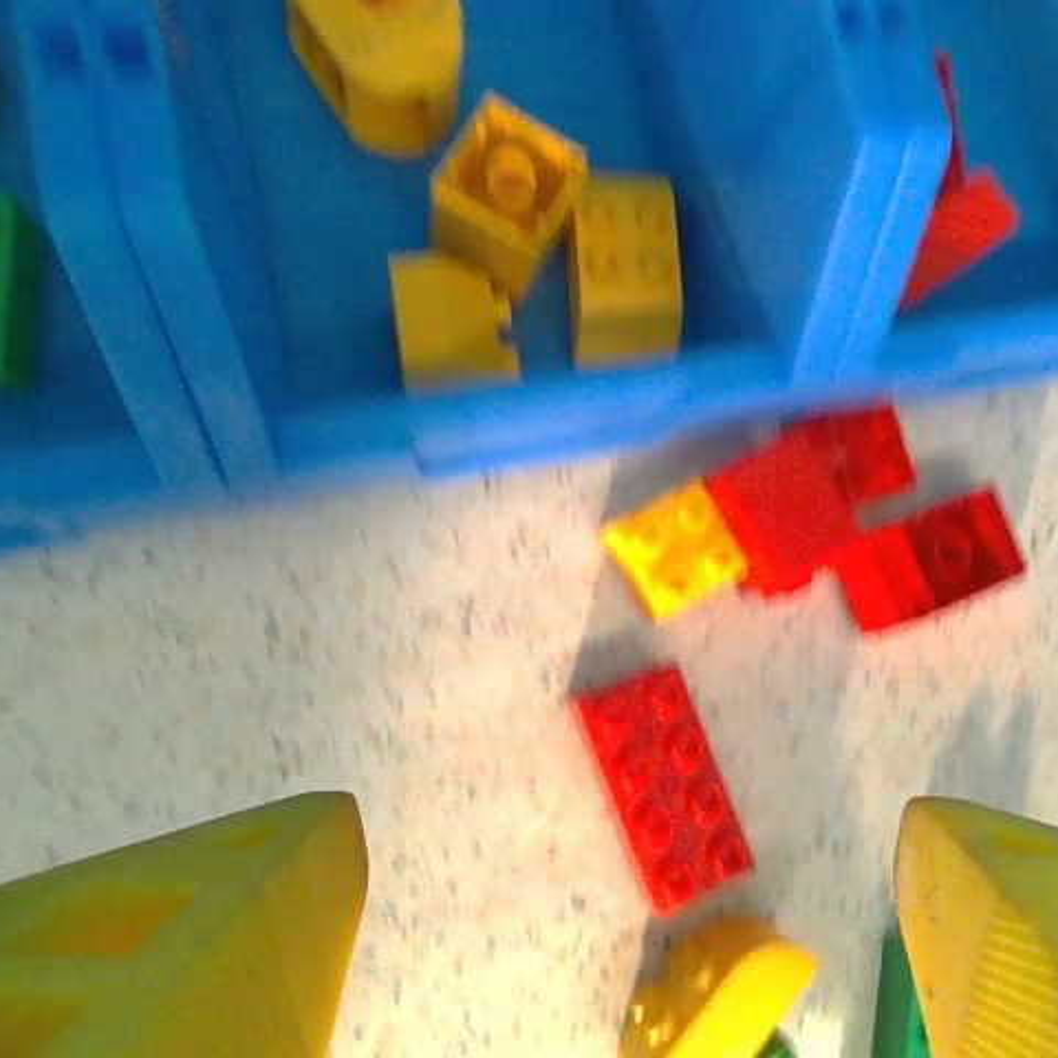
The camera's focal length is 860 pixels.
- object length the loose red brick: 6.3 centimeters
- the loose red brick width: 3.2 centimeters
